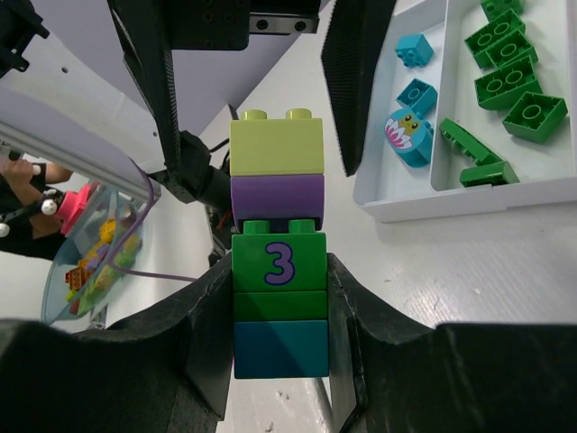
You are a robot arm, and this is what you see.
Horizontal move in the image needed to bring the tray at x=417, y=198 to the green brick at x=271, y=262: left.
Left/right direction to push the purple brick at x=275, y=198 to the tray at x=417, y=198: right.
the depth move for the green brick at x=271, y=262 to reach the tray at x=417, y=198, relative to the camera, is farther
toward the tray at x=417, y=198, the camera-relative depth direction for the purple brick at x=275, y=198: farther
